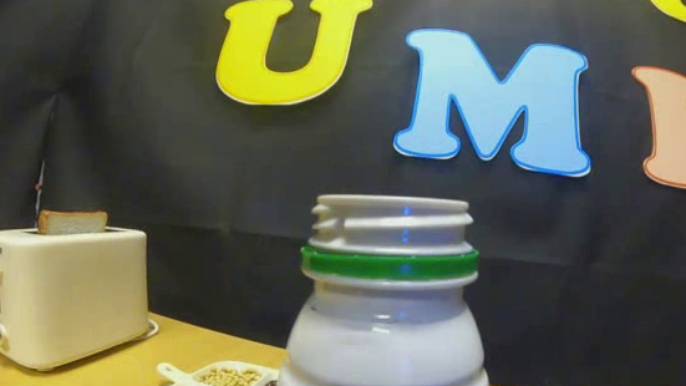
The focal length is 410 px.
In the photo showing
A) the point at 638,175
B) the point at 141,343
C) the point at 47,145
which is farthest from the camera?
the point at 47,145

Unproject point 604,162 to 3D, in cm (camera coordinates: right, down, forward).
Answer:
(42.7, -8.0, 58.2)

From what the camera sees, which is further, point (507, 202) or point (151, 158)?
point (151, 158)

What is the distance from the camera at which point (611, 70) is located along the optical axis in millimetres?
604

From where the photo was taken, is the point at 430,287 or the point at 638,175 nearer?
the point at 430,287

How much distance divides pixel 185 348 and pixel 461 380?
505 millimetres

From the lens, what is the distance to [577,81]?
60.9 cm

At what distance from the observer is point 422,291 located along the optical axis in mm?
79

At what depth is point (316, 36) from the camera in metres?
0.74

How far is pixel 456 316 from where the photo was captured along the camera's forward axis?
8.3 centimetres

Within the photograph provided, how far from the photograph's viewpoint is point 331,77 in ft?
2.33

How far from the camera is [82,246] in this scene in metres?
0.38

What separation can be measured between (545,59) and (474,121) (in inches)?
7.89

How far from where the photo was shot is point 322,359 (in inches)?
3.09

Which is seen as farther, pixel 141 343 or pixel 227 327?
pixel 227 327

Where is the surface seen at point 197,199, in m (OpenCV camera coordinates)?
(-0.273, 0.003, 0.737)

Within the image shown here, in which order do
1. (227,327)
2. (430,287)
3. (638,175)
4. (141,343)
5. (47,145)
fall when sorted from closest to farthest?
1. (430,287)
2. (141,343)
3. (638,175)
4. (227,327)
5. (47,145)

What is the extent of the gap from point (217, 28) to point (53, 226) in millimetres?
616

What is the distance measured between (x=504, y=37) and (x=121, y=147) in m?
0.81

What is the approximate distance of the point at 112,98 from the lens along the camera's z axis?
2.791 ft

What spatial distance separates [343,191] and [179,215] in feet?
1.06

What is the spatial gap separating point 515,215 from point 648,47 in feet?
1.69

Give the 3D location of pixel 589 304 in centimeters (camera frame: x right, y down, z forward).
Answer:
(39.8, 19.0, 54.9)
